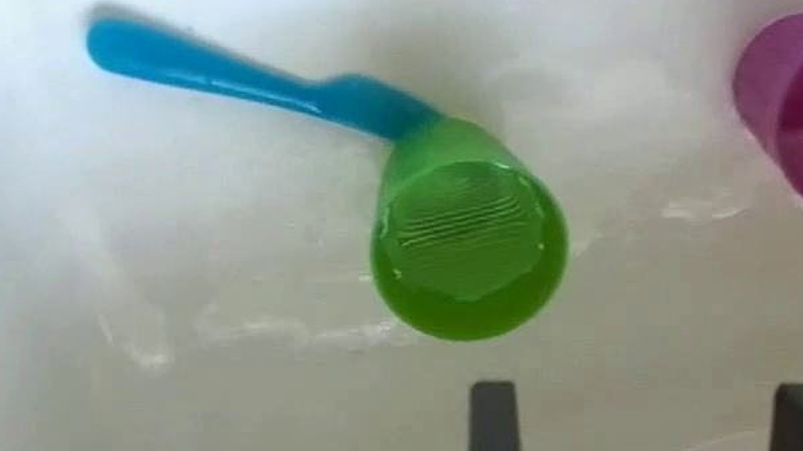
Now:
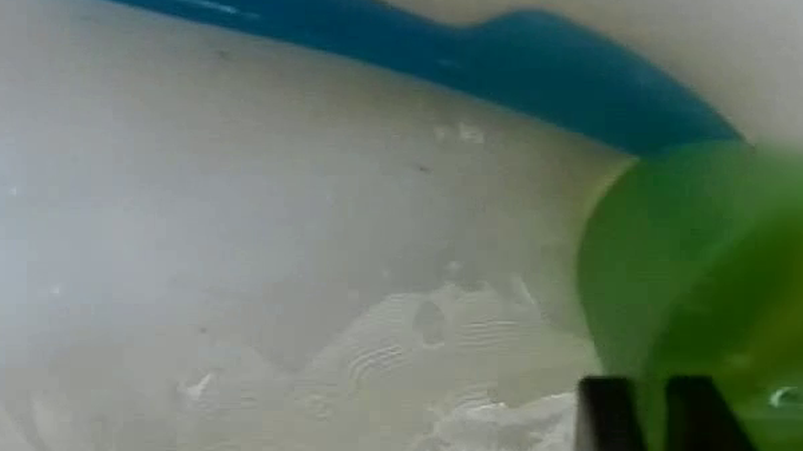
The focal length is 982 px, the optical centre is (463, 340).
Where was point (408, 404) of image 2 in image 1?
[300, 274]
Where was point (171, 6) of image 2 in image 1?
[169, 80]
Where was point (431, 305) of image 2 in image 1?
[310, 224]
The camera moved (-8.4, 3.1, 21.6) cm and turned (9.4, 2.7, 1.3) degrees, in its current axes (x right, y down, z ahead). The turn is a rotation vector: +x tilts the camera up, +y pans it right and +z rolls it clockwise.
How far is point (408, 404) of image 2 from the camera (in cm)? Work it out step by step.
In image 1: (300, 274)
Lens distortion: small
Without the rotation = (300, 274) rotated by (-9.4, -2.7, -1.3) degrees = (252, 440)
Disparity in x = 252 - 408 = -156 px
Pixels from centre = 252 - 463 = -211 px
Depth = (focal length * move right - pixels from centre * move ahead) / disparity = (982 * (-8.4) - (-211) * 21.6) / (-156) = (-8248.8 - (-4557.6)) / (-156) = -3691.2 / (-156) = 23.7 cm
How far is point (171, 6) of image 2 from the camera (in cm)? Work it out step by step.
In image 1: (169, 80)
Lens distortion: small
Without the rotation = (169, 80) rotated by (-9.4, -2.7, -1.3) degrees = (123, 251)
Disparity in y = 251 - 6 = 245 px
Pixels from centre = 251 - 340 = -89 px
Depth = (focal length * move down - pixels from centre * move ahead) / disparity = (982 * 3.1 - (-89) * 21.6) / 245 = (3044.2 - (-1922.4)) / 245 = 4966.6 / 245 = 20.3 cm
